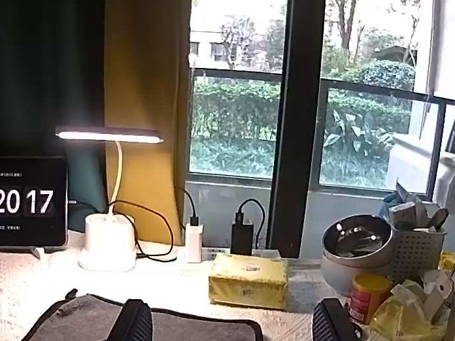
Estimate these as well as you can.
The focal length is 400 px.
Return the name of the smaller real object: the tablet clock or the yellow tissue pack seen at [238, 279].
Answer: the yellow tissue pack
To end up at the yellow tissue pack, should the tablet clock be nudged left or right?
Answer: right
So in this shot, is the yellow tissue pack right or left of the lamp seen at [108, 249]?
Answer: right
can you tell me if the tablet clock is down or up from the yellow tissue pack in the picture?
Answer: up
